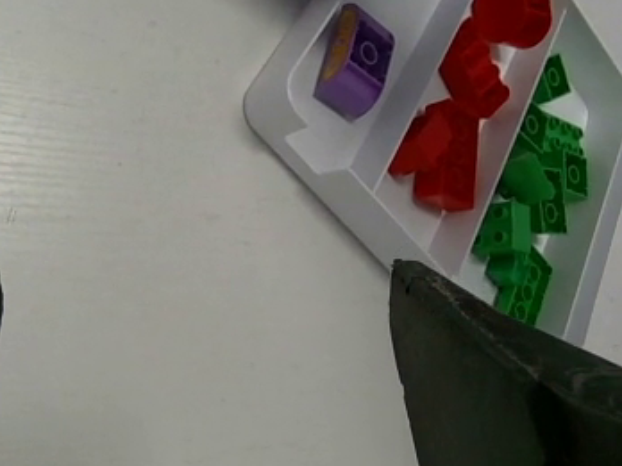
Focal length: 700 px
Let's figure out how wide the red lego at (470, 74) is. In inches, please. Close to 1.4 inches.
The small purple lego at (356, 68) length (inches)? 2.3 inches.
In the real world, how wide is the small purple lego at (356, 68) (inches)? Just about 1.5 inches.
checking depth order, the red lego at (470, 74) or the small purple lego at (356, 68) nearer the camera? Should be the small purple lego.
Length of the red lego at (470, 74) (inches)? Probably 2.2 inches.
